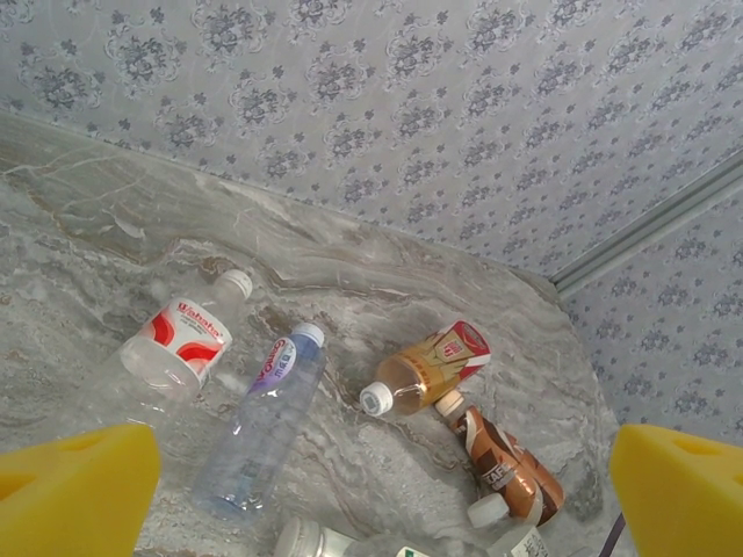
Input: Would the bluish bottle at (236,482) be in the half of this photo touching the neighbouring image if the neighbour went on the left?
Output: Yes
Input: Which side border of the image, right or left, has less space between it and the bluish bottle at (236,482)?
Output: Left
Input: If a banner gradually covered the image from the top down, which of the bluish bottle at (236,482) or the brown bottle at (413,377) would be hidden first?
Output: The brown bottle
